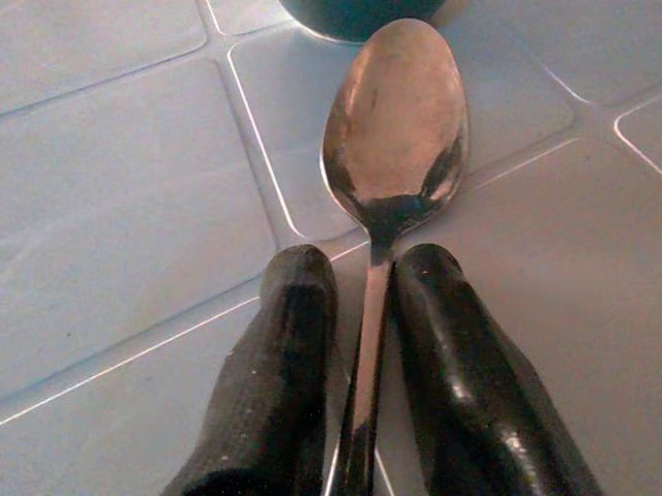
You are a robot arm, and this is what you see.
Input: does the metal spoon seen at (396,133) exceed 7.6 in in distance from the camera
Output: No.
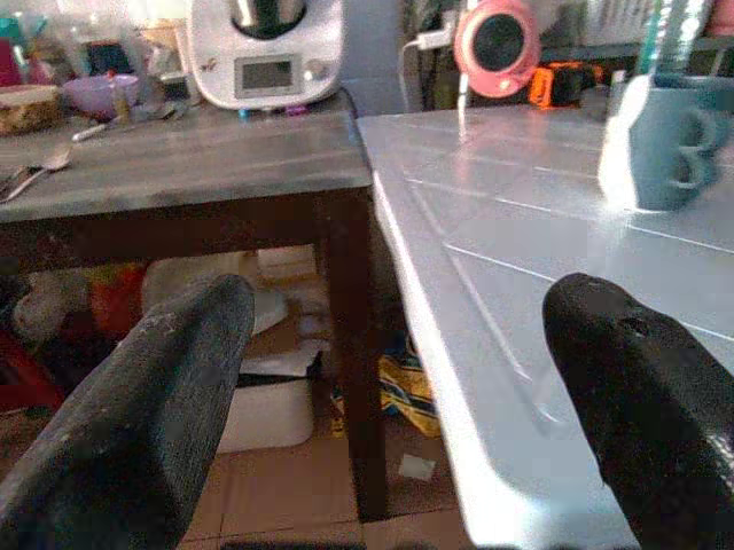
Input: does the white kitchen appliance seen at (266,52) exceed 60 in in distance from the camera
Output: No.
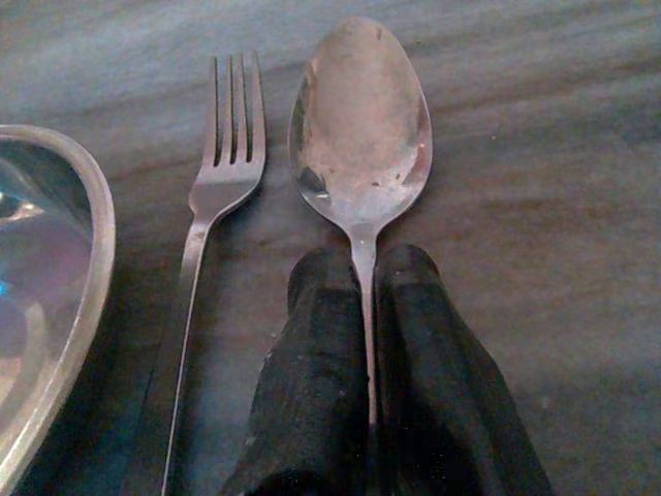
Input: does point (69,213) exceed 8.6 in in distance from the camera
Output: No.
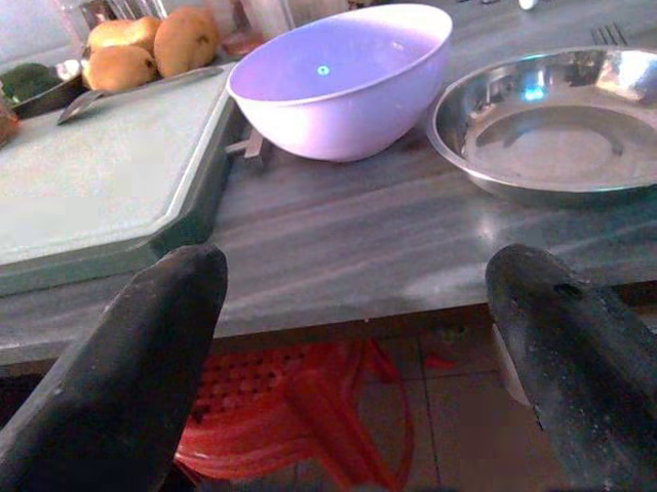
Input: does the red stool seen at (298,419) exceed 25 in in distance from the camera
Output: No.
